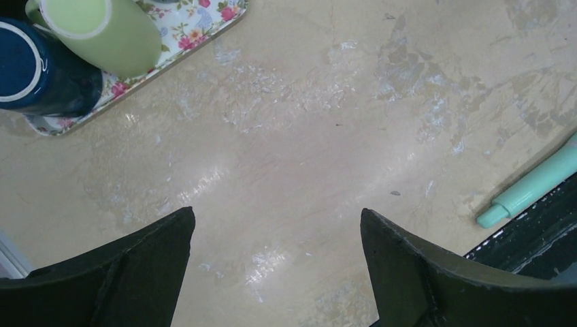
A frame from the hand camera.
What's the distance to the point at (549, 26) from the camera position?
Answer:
41.5cm.
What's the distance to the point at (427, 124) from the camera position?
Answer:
40.5cm.
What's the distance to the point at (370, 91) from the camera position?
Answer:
39.2cm.
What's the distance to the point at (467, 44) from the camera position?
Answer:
40.3cm.
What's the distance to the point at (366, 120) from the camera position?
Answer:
39.4cm.
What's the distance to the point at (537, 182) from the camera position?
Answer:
40.8cm.
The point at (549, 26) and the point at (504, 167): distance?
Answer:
20.9cm.
